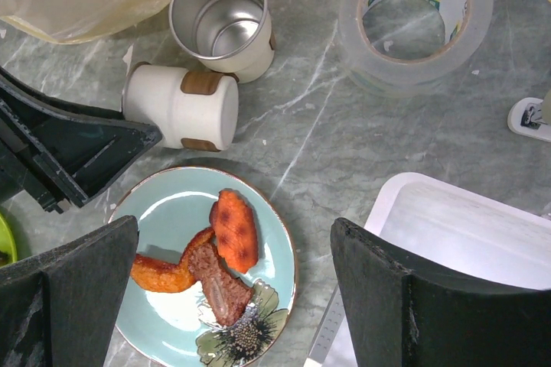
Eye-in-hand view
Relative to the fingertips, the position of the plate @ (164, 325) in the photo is lower.
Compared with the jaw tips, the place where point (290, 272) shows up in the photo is lower.
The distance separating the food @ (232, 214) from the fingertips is 15.1 centimetres.
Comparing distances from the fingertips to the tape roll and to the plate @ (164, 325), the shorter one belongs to the tape roll.
